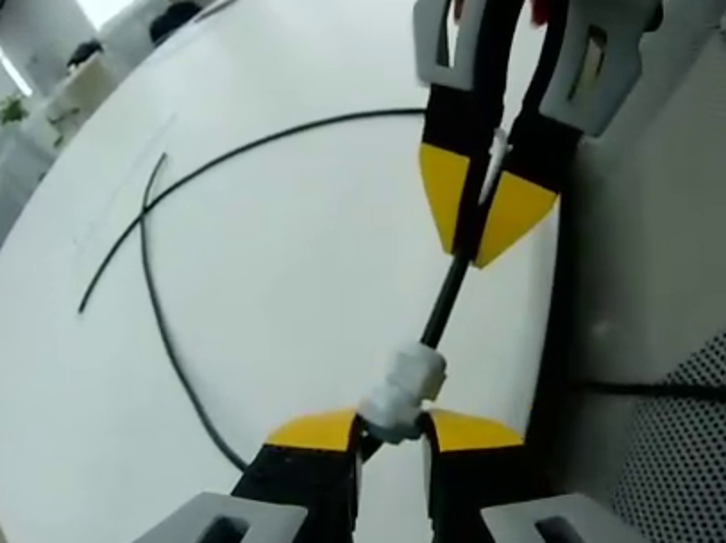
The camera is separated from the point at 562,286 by 210 mm.
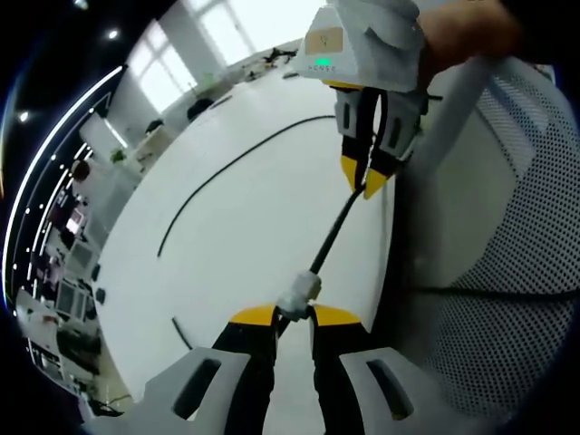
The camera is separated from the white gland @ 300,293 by 108 mm.
